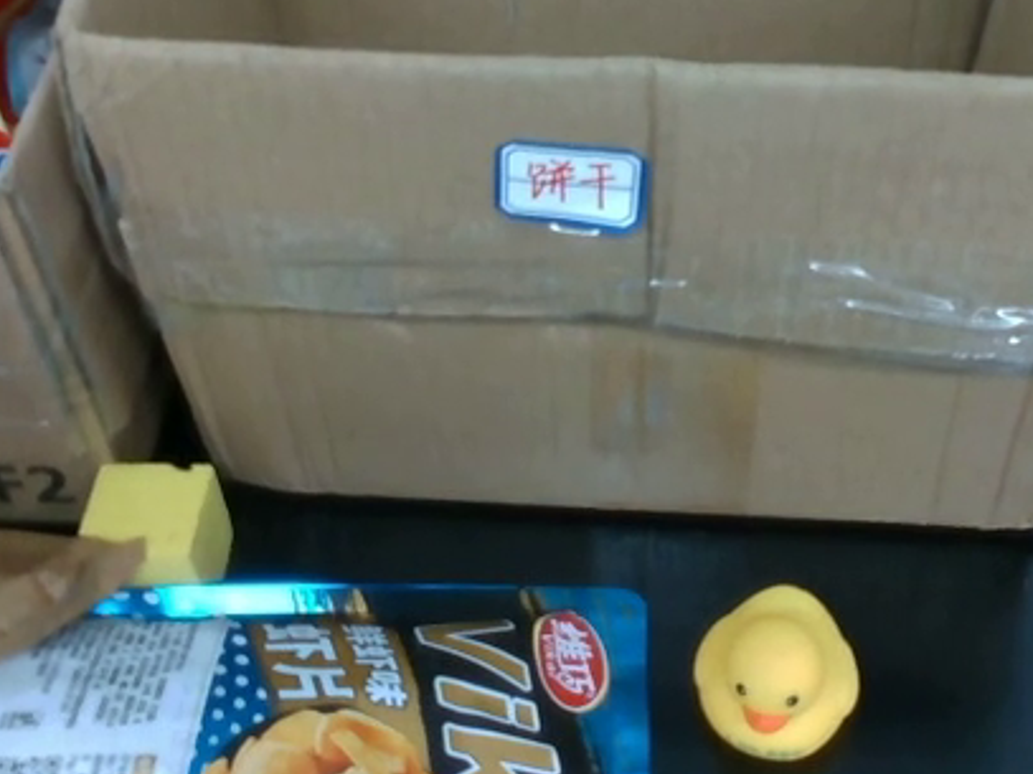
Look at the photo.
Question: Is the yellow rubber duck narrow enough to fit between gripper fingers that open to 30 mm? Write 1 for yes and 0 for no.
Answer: 0

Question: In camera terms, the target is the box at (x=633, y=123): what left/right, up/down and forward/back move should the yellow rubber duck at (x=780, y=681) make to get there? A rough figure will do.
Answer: left: 42 mm, up: 147 mm and back: 52 mm

